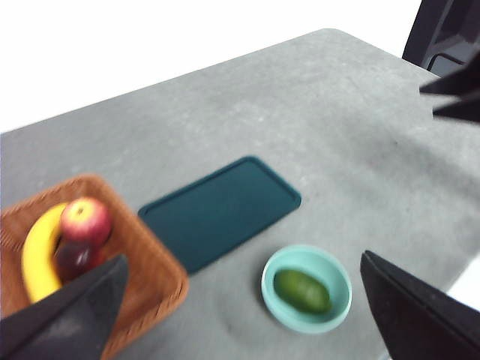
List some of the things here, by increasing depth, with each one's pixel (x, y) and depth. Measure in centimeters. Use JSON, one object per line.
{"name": "yellow banana", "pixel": [40, 278], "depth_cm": 45.1}
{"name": "red apple", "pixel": [72, 259], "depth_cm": 45.4}
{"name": "green cucumber", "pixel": [301, 291], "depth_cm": 46.3}
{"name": "brown basket", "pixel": [157, 284], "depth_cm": 48.6}
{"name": "red apple", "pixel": [88, 220], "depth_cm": 49.1}
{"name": "light green bowl", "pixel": [318, 263], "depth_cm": 50.0}
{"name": "dark green tray", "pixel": [202, 220], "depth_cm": 58.7}

